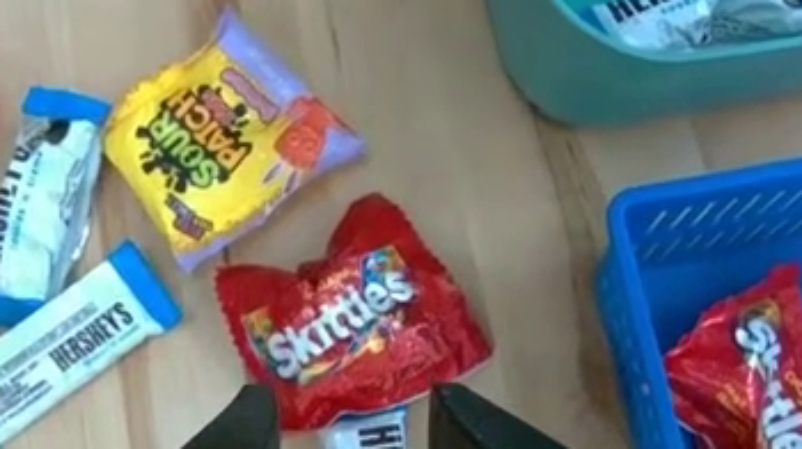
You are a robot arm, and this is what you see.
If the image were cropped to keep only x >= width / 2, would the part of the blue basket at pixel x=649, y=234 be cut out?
no
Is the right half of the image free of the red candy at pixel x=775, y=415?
no
